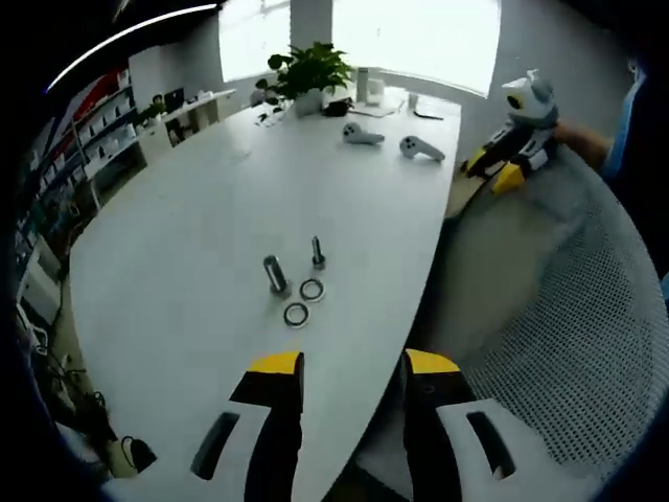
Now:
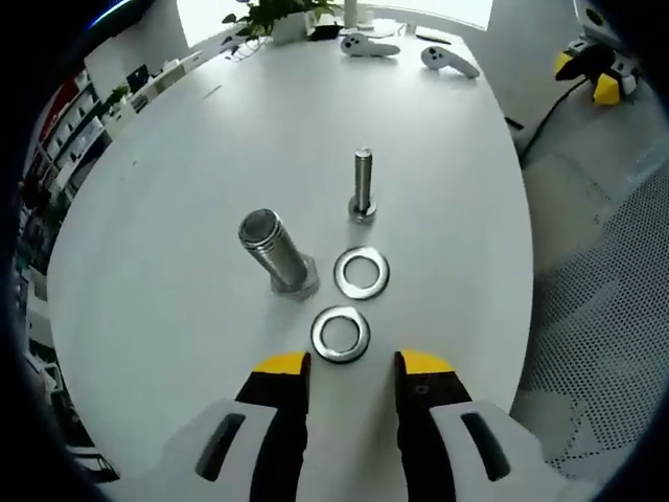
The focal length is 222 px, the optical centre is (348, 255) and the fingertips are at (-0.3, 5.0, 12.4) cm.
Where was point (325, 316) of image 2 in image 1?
[291, 306]
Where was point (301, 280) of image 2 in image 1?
[284, 288]
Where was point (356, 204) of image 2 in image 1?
[315, 258]
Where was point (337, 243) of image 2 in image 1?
[304, 275]
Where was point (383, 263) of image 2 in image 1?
[324, 288]
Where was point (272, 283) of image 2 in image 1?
[270, 287]
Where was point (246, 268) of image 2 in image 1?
[248, 277]
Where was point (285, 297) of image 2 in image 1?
[275, 295]
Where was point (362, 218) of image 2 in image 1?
[317, 265]
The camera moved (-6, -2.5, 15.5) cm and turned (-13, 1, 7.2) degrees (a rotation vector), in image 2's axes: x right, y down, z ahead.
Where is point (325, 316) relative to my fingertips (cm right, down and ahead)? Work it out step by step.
In image 1: (291, 306)
Lens distortion: small
Without the rotation = (291, 306) rotated by (13, -1, -7.2) degrees = (292, 262)
Parallax in y = 262 − 316 = -54 px
Pixels from centre = 262 − 255 = 7 px
Depth = (focal length × move down − pixels from centre × move ahead) ÷ parallax = (222 × (-2.5) − 7 × 15.5) ÷ (-54) = (-555 − 108.5) ÷ (-54) = -663.5 ÷ (-54) = 12.3 cm
Right of the camera ≈ -1.4 cm
Down from the camera ≈ 3.5 cm
Offset = (right, down, depth) − fingertips = (-1.4, 3.5, 12.3) − (-0.3, 5.0, 12.4) = (-1.1, -1.5, -0.1) cm
Between the fingers? maybe
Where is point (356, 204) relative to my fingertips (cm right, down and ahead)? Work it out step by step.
In image 1: (315, 258)
Lens distortion: small
Without the rotation = (315, 258) rotated by (13, -1, -7.2) degrees = (308, 211)
Parallax in x = 308 − 356 = -48 px
Pixels from centre = 308 − 348 = -40 px
Depth = (focal length × move right − pixels from centre × move ahead) ÷ parallax = (222 × (-6) − (-40) × 15.5) ÷ (-48) = (-1332 − (-620)) ÷ (-48) = -712 ÷ (-48) = 14.8 cm
Right of the camera = (x − centre x) × depth ÷ focal length = (356 − 348) × 14.8 ÷ 222 = 0.5 cm
Down from the camera = (y − centre y) × depth ÷ focal length = (204 − 255) × 14.8 ÷ 222 = -3.4 cm
Offset = (right, down, depth) − fingertips = (0.5, -3.4, 14.8) − (-0.3, 5.0, 12.4) = (0.8, -8.4, 2.4) cm
Between the fingers? no
